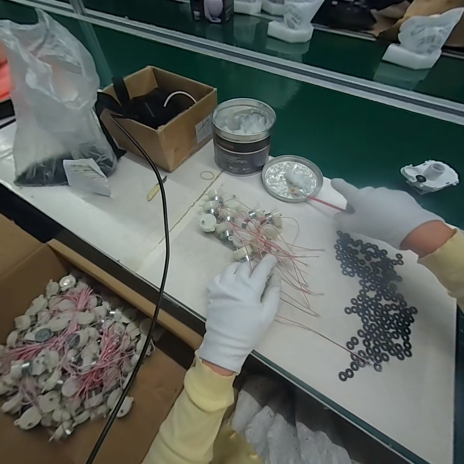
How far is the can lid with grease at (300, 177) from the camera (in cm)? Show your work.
Edges: (261, 179), (323, 179)
Actual size parallel to the image plane ≈ 13.8 cm
Apparent size = 323 - 261 = 62 px
Focal length ≈ 210 px
Distance = focal length × actual size / apparent size = 210 × 13.8 / 62 = 46.7 cm
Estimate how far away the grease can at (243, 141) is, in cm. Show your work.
Edges: (243, 98), (243, 175)
Actual size parallel to the image plane ≈ 17.2 cm
Apparent size = 175 - 98 = 77 px
Distance = focal length × actual size / apparent size = 210 × 17.2 / 77 = 46.9 cm
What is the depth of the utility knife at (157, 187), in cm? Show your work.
Edges: (167, 176), (147, 199)
Actual size parallel to the image plane ≈ 6.7 cm
Apparent size = √((167 - 147)² + (199 - 176)²) = 30 px
Distance = focal length × actual size / apparent size = 210 × 6.7 / 30 = 46.9 cm
